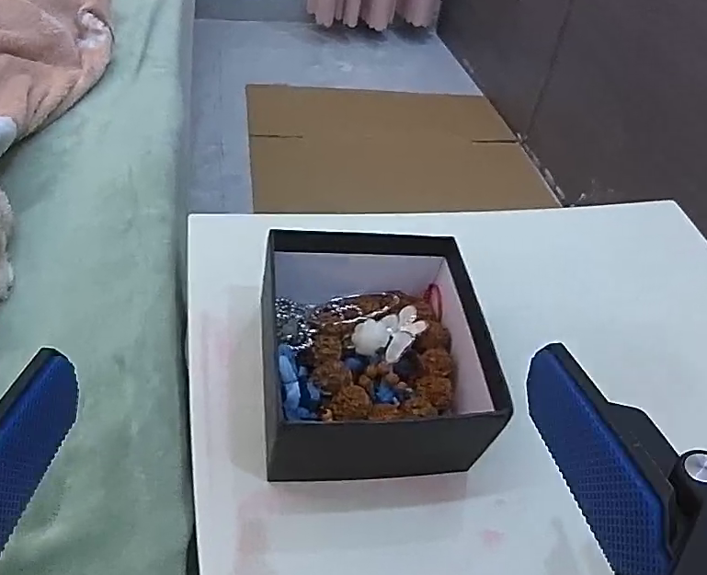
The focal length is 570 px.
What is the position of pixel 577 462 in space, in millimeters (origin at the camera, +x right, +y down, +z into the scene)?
(41, 33, 95)

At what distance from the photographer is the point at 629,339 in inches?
14.48

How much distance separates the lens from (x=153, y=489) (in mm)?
254

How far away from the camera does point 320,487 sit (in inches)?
10.50

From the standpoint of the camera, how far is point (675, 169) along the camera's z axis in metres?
0.888

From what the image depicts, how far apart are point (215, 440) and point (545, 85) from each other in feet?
4.119

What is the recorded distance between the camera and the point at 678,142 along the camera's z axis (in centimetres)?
87.0

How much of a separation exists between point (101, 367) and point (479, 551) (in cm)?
22.1

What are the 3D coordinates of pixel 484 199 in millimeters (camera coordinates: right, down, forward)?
(290, -187, 1209)

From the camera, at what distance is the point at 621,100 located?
3.298 feet

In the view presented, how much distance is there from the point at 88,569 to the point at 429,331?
0.212m

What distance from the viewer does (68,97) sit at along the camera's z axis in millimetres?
447

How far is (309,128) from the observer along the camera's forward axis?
1.299 meters

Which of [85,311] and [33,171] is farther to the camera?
[33,171]

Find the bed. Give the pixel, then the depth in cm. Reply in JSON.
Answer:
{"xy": [116, 248], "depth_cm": 35.0}

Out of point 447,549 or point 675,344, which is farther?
point 675,344

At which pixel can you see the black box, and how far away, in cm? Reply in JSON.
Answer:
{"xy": [382, 350], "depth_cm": 29.6}

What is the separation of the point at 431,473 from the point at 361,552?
5.6 cm

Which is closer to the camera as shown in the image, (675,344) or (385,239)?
(385,239)
